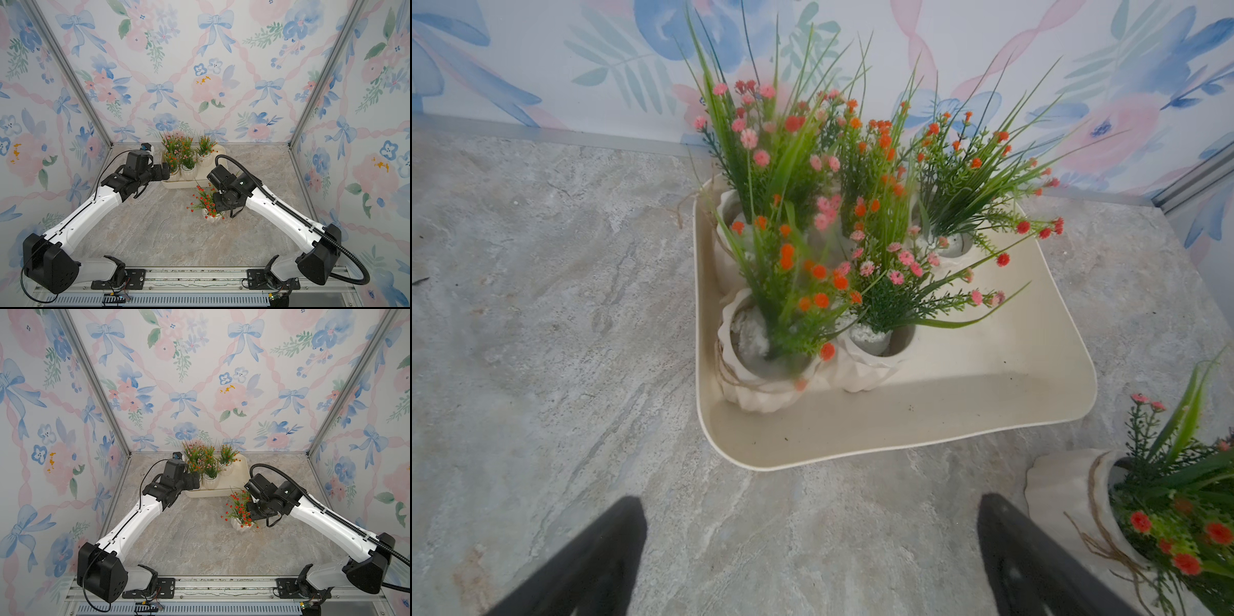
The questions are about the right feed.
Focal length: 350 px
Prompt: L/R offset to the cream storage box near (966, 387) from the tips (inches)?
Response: right: 6.6 in

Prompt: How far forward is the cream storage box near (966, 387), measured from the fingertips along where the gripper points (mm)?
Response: 236 mm

